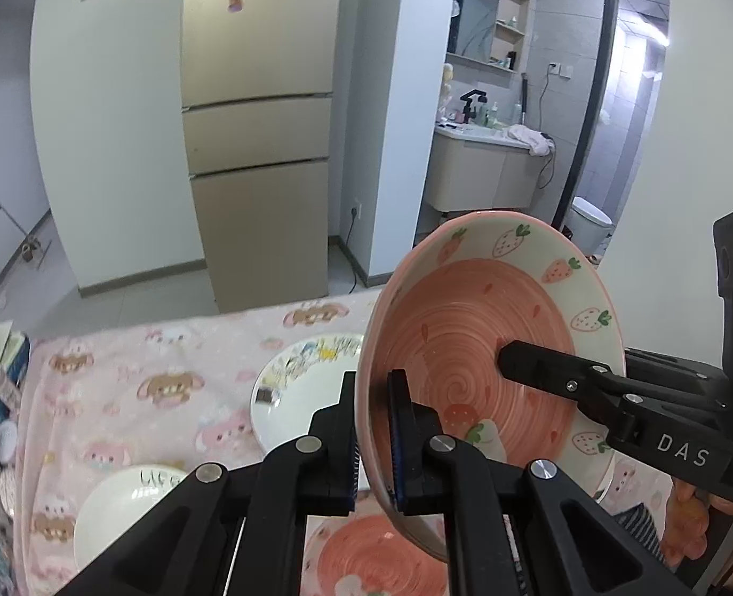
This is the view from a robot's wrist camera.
Which has more distance from the camera: the point at x=201, y=160 or the point at x=374, y=263?
Answer: point at x=374, y=263
Which has more distance from the camera: the point at x=445, y=93 or the point at x=405, y=197?
Answer: point at x=405, y=197
Which has more distance from the camera: the point at x=379, y=49 or the point at x=122, y=433?
Answer: point at x=379, y=49
Looking at this photo, what's the depth of the point at x=581, y=203? [m]
Answer: 2.12
Could you work out the distance between the point at x=445, y=93 and the point at x=405, y=197? [m]
Answer: 0.53
Work out how far the point at x=581, y=203 is from the point at x=201, y=160. [m]
Answer: 2.57
Give me the direct distance from the point at x=122, y=433 to the point at x=379, y=49. [m]
Answer: 1.50
